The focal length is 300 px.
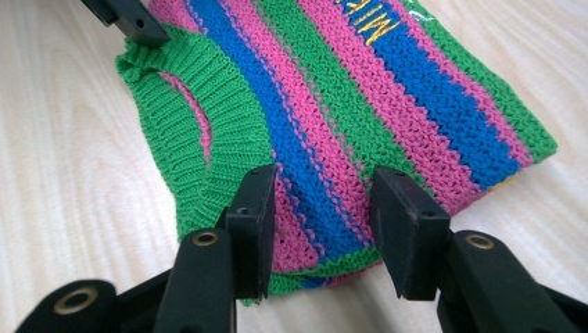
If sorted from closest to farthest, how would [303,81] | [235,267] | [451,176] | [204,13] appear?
[235,267] → [451,176] → [303,81] → [204,13]

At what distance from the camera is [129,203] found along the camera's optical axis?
0.417 feet

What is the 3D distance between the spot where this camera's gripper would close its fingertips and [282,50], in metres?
0.06

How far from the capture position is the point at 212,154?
109mm

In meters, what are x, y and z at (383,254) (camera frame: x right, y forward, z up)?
(0.026, 0.085, -0.025)

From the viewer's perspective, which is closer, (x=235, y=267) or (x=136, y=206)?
(x=235, y=267)

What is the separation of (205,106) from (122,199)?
0.05 metres

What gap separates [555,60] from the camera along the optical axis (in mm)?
130

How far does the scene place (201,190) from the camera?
103 mm

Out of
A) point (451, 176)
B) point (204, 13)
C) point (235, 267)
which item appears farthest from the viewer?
point (204, 13)

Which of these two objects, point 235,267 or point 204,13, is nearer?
point 235,267

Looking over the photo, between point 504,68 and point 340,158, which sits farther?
point 504,68

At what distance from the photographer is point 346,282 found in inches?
4.08

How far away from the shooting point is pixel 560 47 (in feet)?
0.43

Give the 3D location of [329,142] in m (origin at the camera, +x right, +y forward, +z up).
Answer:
(0.013, 0.103, 0.009)

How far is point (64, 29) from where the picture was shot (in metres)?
0.17

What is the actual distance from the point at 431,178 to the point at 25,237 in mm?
162

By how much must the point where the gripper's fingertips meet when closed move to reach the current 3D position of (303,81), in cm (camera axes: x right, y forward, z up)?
(-0.5, 0.7, 4.2)

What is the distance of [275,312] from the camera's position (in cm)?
10.7

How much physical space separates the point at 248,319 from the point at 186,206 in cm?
4.6

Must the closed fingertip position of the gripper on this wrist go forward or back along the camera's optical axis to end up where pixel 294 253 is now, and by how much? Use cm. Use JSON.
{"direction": "back", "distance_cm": 1.8}

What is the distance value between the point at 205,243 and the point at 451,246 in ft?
0.18

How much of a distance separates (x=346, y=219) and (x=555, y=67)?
11.9 cm

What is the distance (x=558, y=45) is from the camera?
0.436ft

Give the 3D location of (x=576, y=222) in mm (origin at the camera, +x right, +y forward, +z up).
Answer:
(102, 107, -20)

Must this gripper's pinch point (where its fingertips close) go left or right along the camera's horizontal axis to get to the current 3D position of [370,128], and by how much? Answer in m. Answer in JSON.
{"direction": "right", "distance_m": 0.018}
